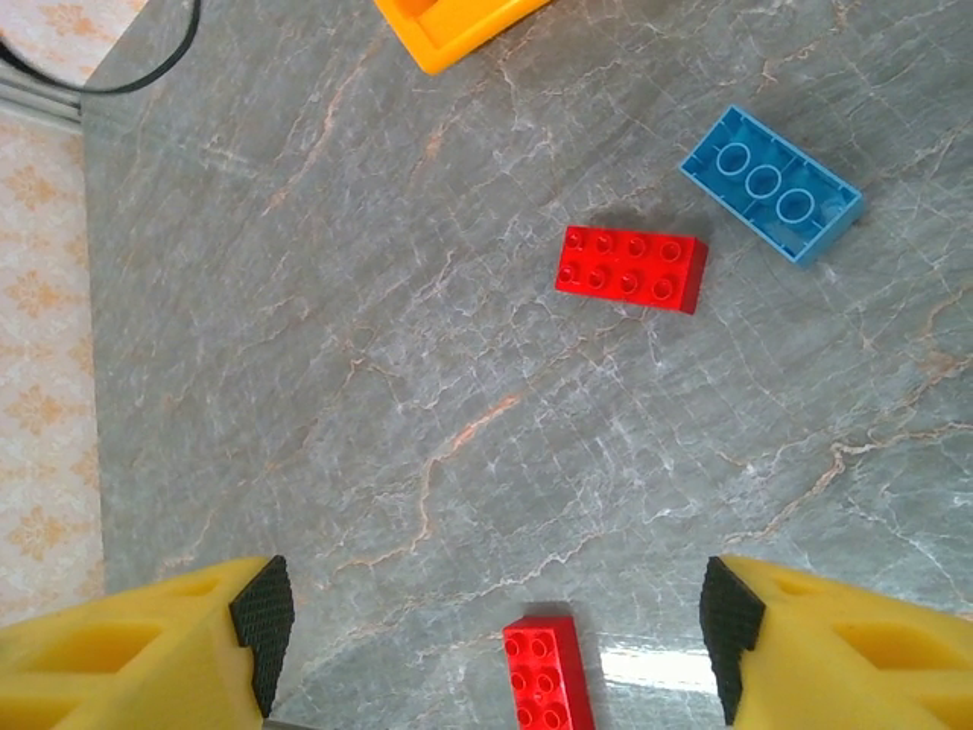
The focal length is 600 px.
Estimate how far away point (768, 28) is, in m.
0.252
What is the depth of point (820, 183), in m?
0.221
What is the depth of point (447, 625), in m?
0.345
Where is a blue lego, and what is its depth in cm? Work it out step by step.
Location: (798, 206)
Endpoints: (710, 132), (837, 236)
Size in the image = sqrt((837 - 710)^2 + (236 - 132)^2) = 164 px
Physical size ≈ 6.5 cm
Distance from the camera = focal length * physical size / size in the image = 600 * 6.5 / 164 = 23.8 cm
